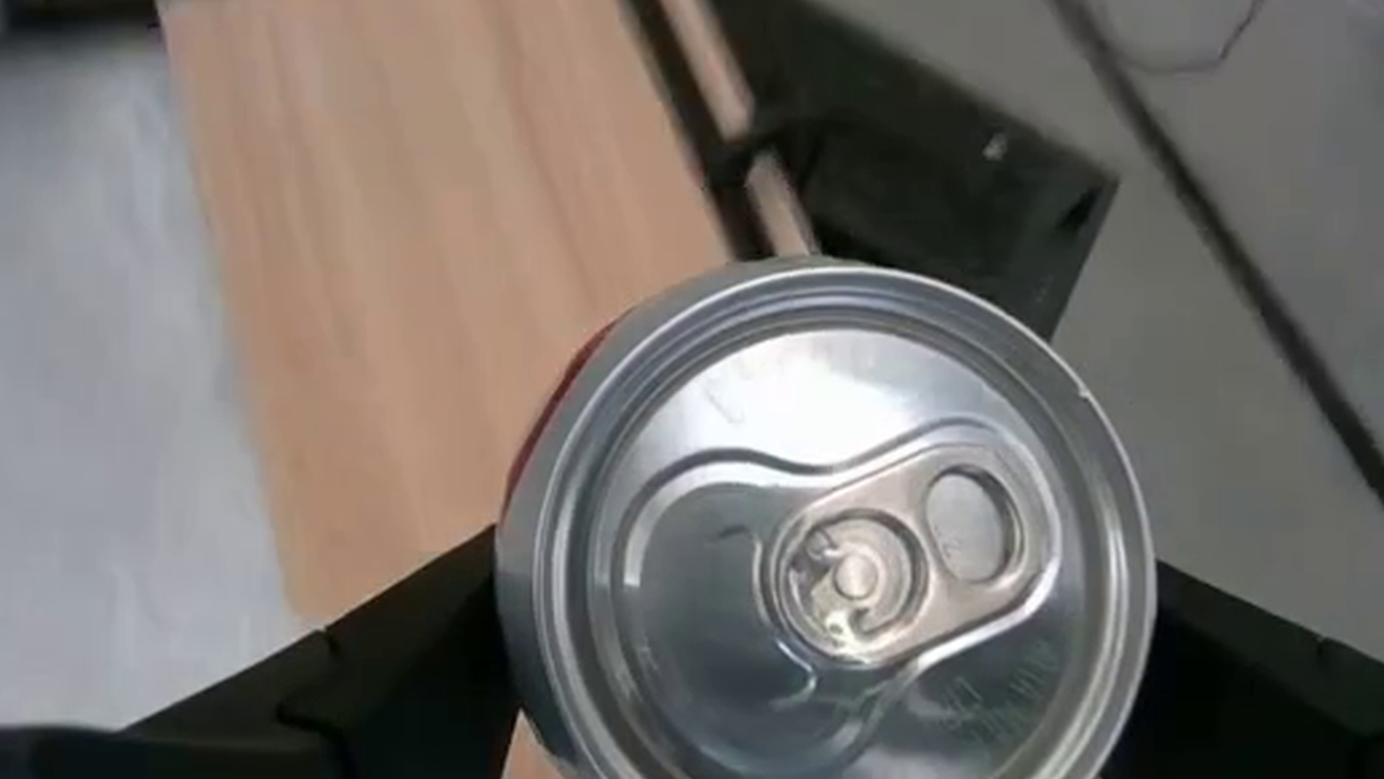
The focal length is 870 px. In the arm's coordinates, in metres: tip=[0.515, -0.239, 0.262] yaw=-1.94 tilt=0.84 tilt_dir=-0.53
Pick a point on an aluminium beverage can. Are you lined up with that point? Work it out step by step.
Aluminium beverage can: pixel (823, 574)
Where the gripper would land if lowered straight down: (793, 565)
Offset right in the image ≈ -0.005 m (measured parallel to the ground, though from here the point appears right of the landing spot)
Offset up in the image ≈ -0.010 m
Image right, in the arm's axes = (cos(yaw), sin(yaw)) = (cos(-1.94), sin(-1.94)) = (-0.361, -0.933)
Image up, in the arm's axes = (-sin(yaw), cos(yaw)) = (0.933, -0.361)
Move = offset right × image right + offset up × image up = -0.005 × (-0.361, -0.933) + (-0.010) × (0.933, -0.361) = (-0.008, 0.008) m
Target = tip + move = (0.515, -0.239) + (-0.008, 0.008) = (0.507, -0.231) m
Length of the move = √((-0.008)² + 0.008²) = 0.011 m
Lined up (within 0.02 m)? 0.011 < 0.02, so yes
